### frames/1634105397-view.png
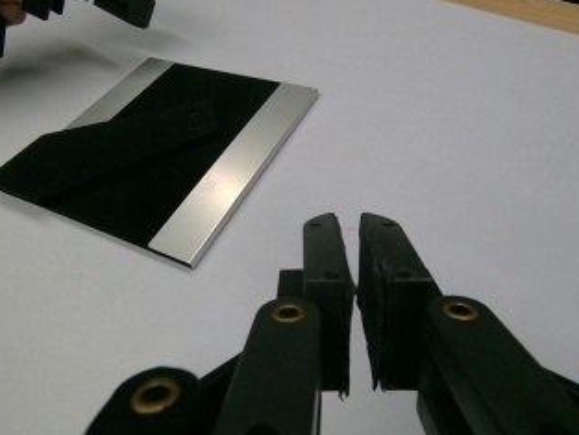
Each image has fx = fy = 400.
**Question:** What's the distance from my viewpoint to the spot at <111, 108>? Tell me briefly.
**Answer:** Approximately 31.8 cm.

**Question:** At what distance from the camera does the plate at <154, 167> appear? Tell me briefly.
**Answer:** Roughly 26.4 cm from the viewpoint.

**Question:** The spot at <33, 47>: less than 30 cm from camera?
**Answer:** No

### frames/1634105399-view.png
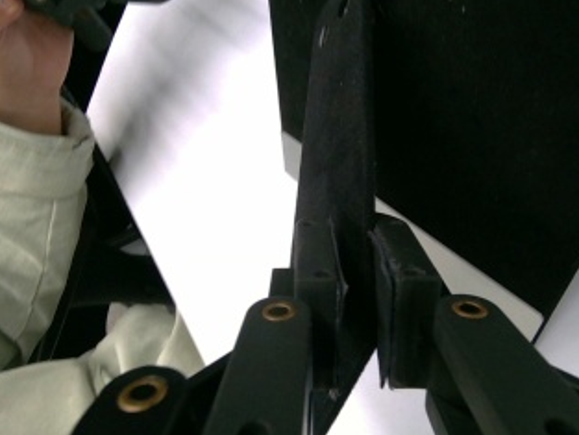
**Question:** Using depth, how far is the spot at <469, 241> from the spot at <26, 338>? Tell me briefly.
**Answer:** Approximately 46.7 cm.

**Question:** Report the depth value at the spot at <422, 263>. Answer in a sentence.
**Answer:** It's 7.4 cm away.

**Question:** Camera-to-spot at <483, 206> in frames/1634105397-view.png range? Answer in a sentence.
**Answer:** Its depth is about 21.7 cm.

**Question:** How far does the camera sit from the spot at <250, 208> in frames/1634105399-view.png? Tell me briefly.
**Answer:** Estimated at 26.9 cm.

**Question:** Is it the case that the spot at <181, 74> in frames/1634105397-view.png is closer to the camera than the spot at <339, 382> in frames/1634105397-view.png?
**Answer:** No

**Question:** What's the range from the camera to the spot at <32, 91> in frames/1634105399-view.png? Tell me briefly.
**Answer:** Close to 33.0 cm.

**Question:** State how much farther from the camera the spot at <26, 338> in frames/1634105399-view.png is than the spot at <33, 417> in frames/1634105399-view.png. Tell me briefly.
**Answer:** Around 13.6 cm deeper.

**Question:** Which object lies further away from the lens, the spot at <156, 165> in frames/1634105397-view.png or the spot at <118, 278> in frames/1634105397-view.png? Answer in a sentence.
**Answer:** The spot at <156, 165> in frames/1634105397-view.png is farther.

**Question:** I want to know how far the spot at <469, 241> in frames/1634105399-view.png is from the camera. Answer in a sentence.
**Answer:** The depth is 16.0 cm.

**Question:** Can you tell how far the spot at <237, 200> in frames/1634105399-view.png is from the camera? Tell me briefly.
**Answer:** Approximately 28.0 cm.

